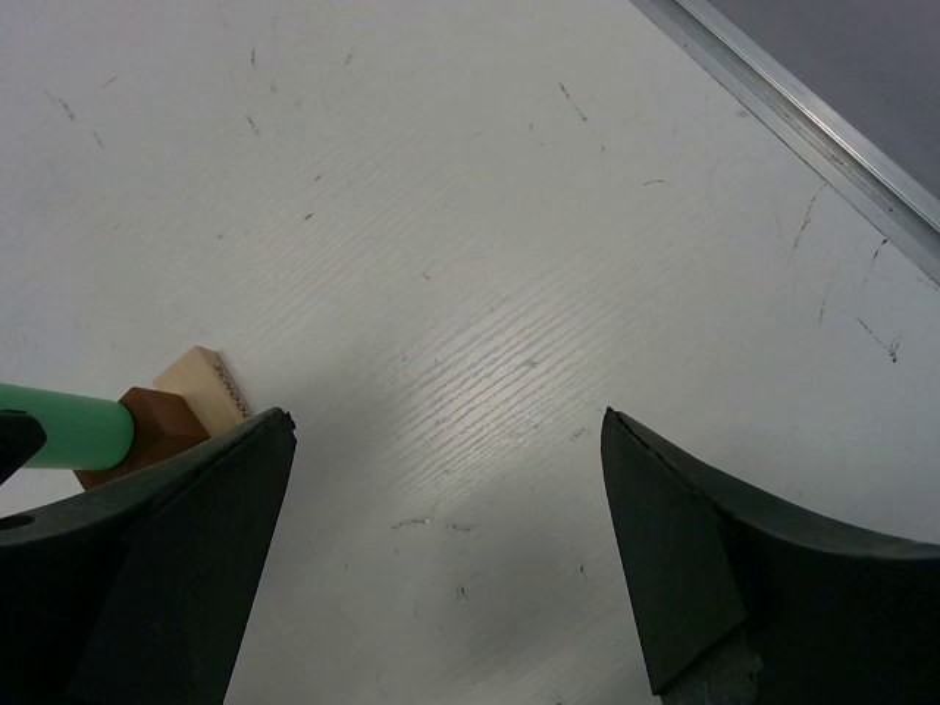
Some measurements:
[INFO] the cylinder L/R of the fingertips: left
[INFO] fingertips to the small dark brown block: 15.3 cm
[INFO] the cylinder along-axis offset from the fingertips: 3.4 cm
